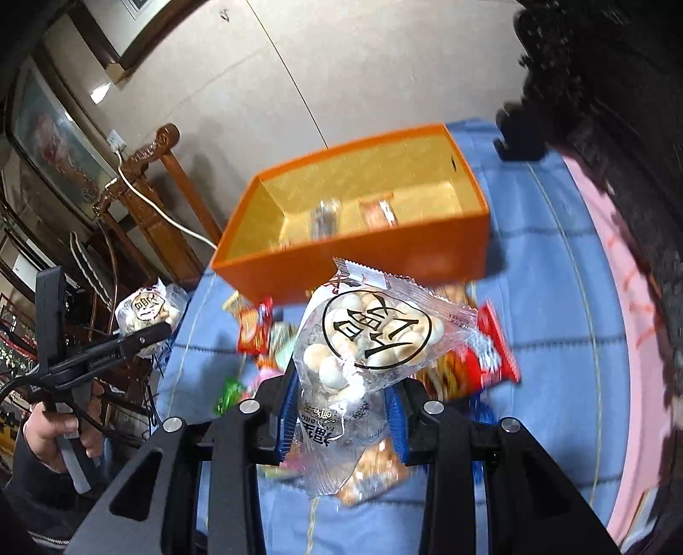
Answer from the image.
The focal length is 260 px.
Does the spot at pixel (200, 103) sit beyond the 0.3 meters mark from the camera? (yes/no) yes
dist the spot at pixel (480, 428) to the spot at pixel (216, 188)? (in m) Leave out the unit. 0.867
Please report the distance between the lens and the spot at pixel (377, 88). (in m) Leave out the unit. 0.406
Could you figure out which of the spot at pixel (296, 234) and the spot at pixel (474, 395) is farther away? spot at pixel (296, 234)
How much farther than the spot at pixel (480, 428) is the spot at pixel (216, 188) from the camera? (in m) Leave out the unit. 0.653
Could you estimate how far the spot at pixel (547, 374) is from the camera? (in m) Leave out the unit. 0.205
